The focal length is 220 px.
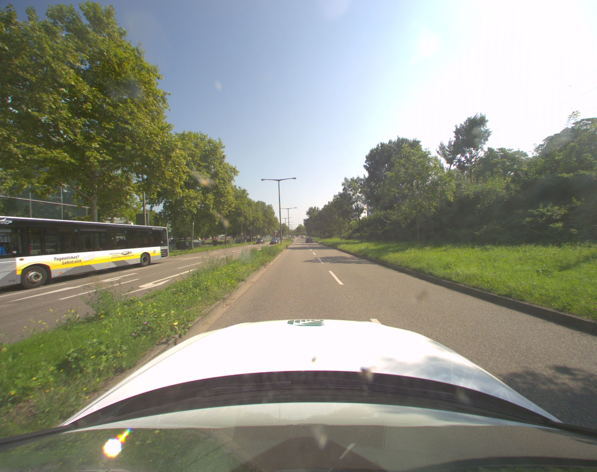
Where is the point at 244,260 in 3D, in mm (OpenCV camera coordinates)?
(-3116, 1371, 12060)

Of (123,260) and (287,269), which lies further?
(123,260)

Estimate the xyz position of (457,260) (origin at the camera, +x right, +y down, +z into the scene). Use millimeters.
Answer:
(6183, 999, 8897)

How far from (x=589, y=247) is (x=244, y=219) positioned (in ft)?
155

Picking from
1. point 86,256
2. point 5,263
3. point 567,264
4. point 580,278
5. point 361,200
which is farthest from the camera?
point 361,200

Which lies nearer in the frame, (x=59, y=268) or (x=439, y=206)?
(x=59, y=268)

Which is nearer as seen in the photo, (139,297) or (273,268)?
(139,297)

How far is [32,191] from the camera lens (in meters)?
11.7

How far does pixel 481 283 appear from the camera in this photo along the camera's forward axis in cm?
564

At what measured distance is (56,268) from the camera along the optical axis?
9237mm

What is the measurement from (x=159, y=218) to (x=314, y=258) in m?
22.9

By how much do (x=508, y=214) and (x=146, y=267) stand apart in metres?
23.1

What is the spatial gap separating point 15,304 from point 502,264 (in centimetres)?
1457

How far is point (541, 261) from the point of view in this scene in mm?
7689

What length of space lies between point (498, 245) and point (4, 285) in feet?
68.2

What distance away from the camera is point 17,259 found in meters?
7.94

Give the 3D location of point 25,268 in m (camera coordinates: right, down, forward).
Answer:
(-10.15, 1.20, 8.18)

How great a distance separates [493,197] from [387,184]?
272 inches

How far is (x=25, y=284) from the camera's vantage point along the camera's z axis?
26.9 ft

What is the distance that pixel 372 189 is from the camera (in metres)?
34.4

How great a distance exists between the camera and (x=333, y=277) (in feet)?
27.1

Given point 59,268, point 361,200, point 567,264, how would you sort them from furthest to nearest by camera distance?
point 361,200 → point 59,268 → point 567,264

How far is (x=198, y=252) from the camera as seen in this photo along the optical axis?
2835 centimetres
